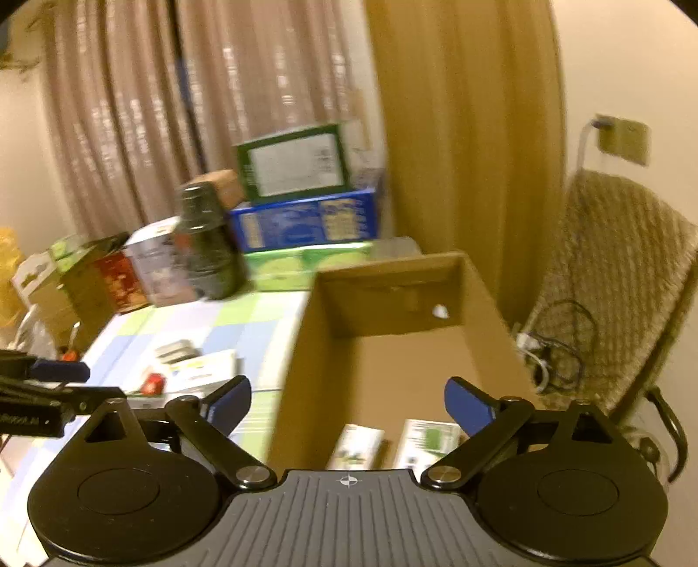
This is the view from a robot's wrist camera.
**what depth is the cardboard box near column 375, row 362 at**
469 millimeters.

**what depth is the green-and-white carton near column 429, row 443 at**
309 millimeters.

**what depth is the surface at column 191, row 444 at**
65 millimeters.

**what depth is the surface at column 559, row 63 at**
535 millimeters.

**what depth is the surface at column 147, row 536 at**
34 millimeters.

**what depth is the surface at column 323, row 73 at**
1239 millimeters.

